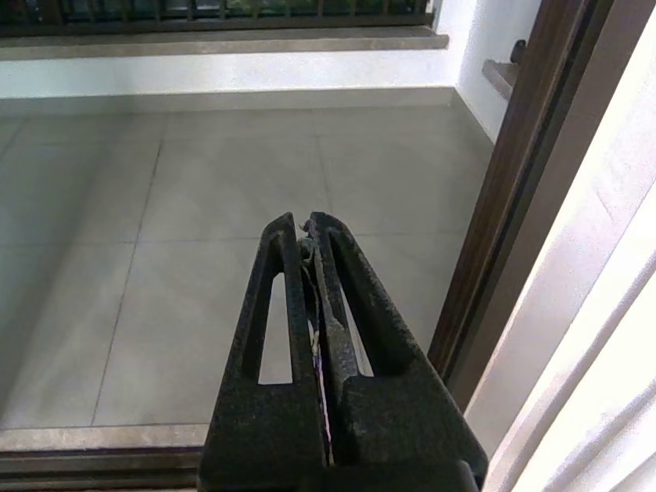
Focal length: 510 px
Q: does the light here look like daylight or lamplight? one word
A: daylight
Q: Can you tell if the point at [590, 47] is more than 22cm away from the camera?
A: Yes.
Q: Along the viewing direction, how far away is the point at [568, 219]? Roughly is fine. Tell me briefly.
A: Depth: 51cm.
Q: In this picture, how far from the camera is the floor track near [74, 461]? Roughly is fine. Tell me briefly.
A: Estimated at 91cm.
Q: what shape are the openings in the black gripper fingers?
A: long and tapered, roughly triangular
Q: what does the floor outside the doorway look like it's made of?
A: grey tiles
